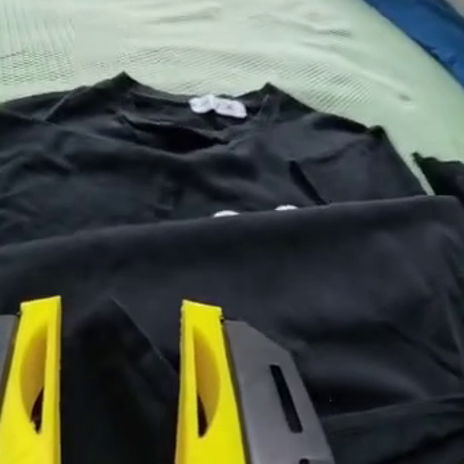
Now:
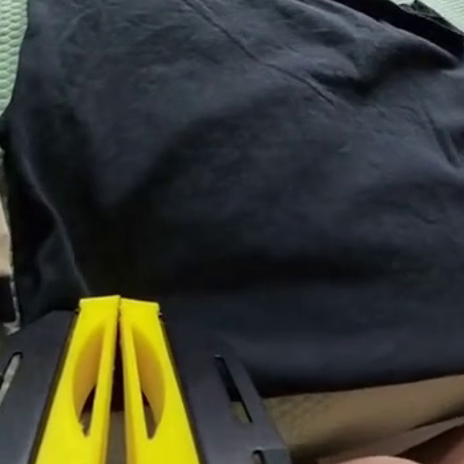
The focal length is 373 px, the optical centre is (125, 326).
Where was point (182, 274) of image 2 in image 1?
out of view
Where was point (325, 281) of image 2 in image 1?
out of view
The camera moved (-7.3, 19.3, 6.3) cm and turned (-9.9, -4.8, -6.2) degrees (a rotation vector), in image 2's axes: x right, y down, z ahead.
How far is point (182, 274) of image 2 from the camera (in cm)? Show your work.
Match in image 1: out of view, so can't triangulate
Depth ≈ 18.1 cm
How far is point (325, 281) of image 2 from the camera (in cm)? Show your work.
Match in image 1: out of view, so can't triangulate
Depth ≈ 18.6 cm
